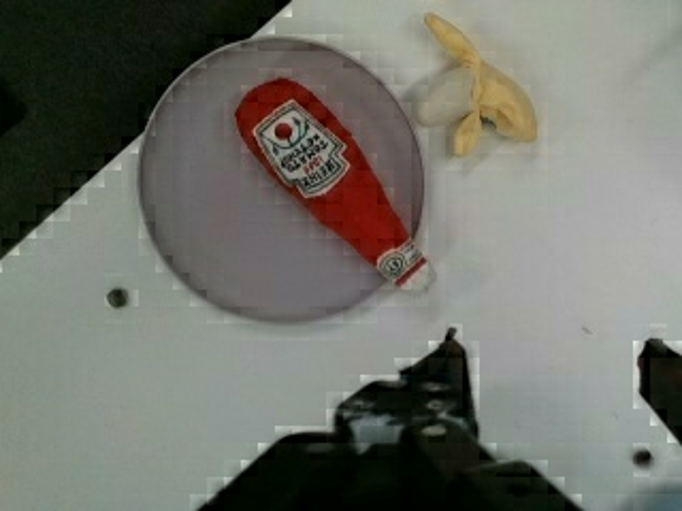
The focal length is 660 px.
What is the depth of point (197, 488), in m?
0.571
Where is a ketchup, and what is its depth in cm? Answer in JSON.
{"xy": [325, 182], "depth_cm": 53.2}
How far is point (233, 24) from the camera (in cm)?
131.9
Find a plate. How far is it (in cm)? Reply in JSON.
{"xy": [201, 265], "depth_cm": 56.5}
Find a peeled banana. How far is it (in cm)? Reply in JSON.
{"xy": [480, 96], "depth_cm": 55.5}
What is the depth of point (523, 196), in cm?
59.1
